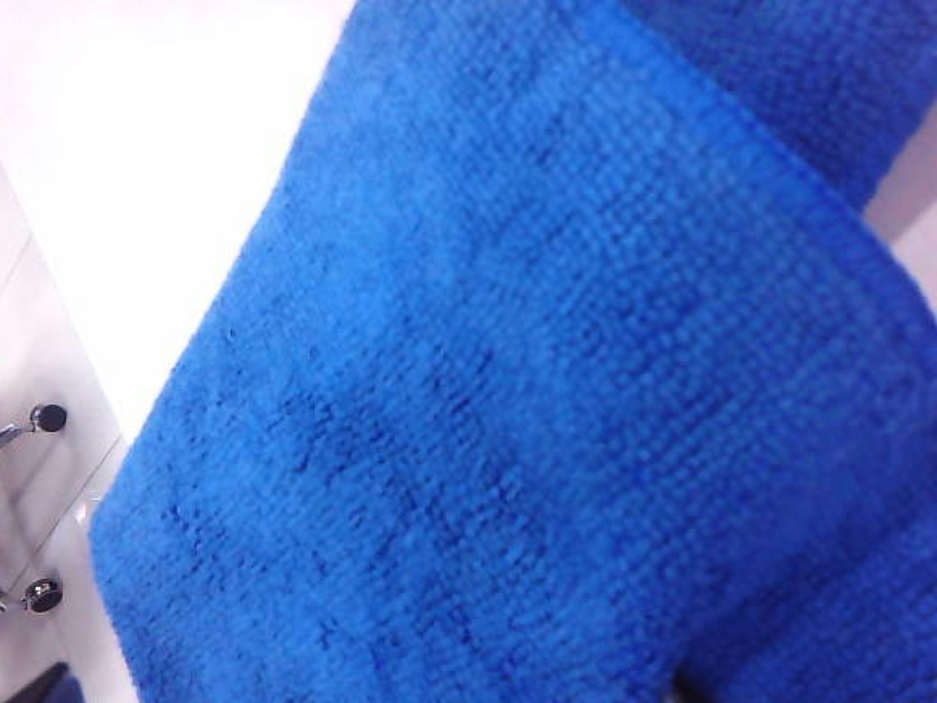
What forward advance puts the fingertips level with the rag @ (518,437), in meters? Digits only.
0.024
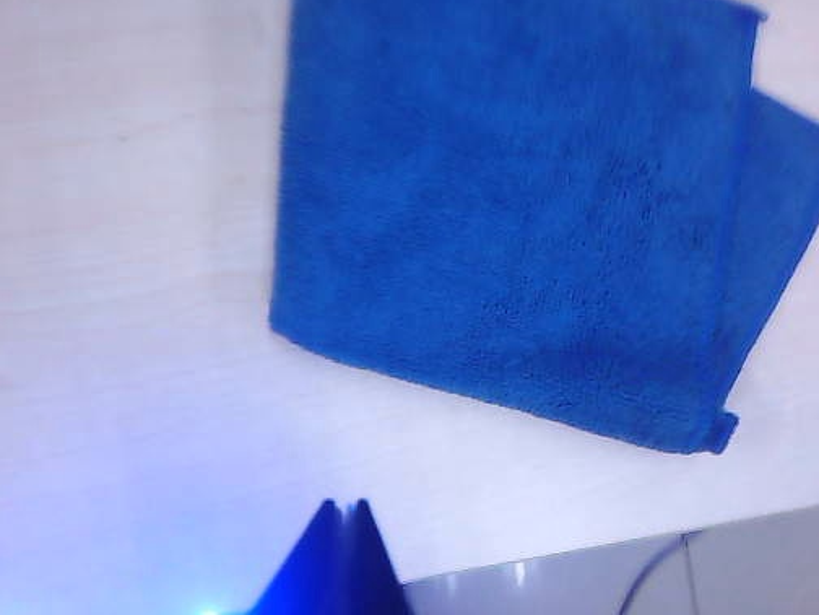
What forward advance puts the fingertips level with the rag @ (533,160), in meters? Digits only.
0.173
